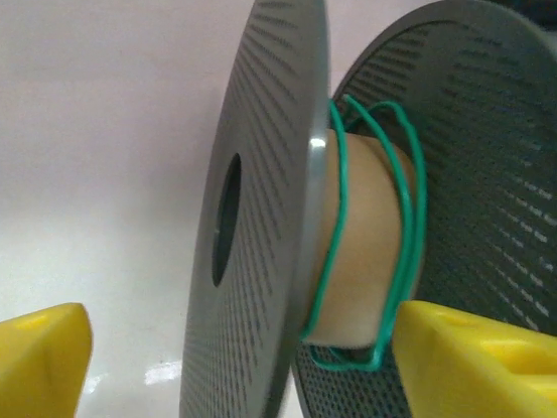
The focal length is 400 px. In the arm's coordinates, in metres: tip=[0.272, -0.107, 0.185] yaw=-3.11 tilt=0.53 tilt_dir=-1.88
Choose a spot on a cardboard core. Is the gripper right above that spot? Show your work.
Cardboard core: at (359, 286)
Going straight down, the gripper lands at: (241, 323)
Error right in the picture ≈ 0.045 m
Error up in the picture ≈ 0.000 m
Picture right, in the arm's axes = (cos(yaw), sin(yaw)) = (cos(-3.11), sin(-3.11)) = (-1.000, -0.032)
Picture up, in the arm's axes = (-sin(yaw), cos(yaw)) = (0.032, -1.000)
Move = error right × picture right + error up × picture up = 0.045 × (-1.000, -0.032) + 0.000 × (0.032, -1.000) = (-0.045, -0.001) m
Goal = tip + move = (0.272, -0.107) + (-0.045, -0.001) = (0.227, -0.108) m
Distance to move = √((-0.045)² + (-0.001)²) = 0.045 m
Lined up (within 0.02 m)? 0.045 ≥ 0.02, so no
